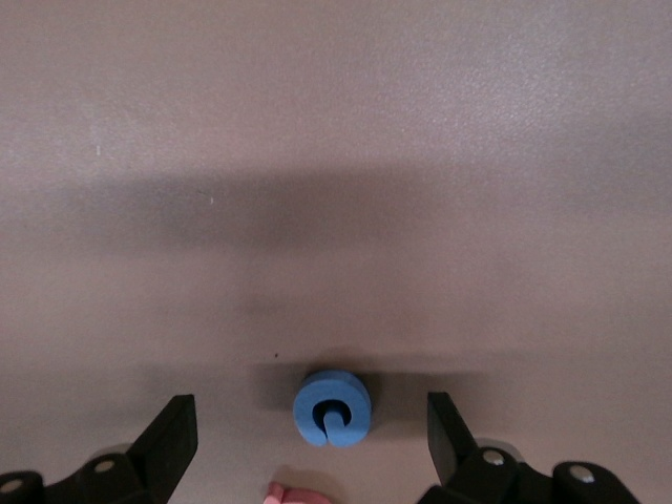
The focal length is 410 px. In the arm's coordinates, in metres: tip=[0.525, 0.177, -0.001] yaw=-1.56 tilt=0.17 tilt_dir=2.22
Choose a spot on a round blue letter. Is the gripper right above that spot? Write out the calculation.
Round blue letter: at (332, 406)
Going straight down, the gripper lands at: (311, 401)
Error right in the image ≈ 0.009 m
Error up in the image ≈ 0.000 m
Image right, in the arm's axes = (cos(yaw), sin(yaw)) = (cos(-1.56), sin(-1.56)) = (0.011, -1.000)
Image up, in the arm's axes = (-sin(yaw), cos(yaw)) = (1.000, 0.011)
Move = error right · image right + error up · image up = 0.009 · (0.011, -1.000) + 0.000 · (1.000, 0.011) = (0.000, -0.009) m
Goal = tip + move = (0.525, 0.177) + (0.000, -0.009) = (0.525, 0.168) m
Distance to move = √(0.000² + (-0.009)²) = 0.009 m
Lined up (within 0.02 m)? 0.009 < 0.02, so yes
